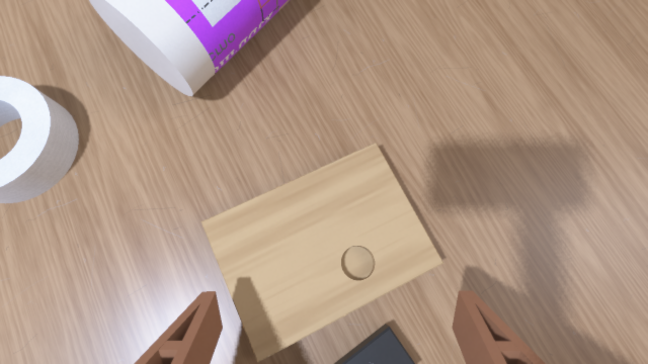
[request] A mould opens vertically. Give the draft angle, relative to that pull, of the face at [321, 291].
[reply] About 90°.
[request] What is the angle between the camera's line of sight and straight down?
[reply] About 15°.
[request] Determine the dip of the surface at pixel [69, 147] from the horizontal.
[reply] About 90°.
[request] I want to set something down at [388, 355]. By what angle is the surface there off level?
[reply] About 0°.
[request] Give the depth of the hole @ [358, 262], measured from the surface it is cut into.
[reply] About 5 millimetres.
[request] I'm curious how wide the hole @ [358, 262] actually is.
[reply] About 15 millimetres.
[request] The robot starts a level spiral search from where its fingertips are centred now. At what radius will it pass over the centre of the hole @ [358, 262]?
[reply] About 20 millimetres.
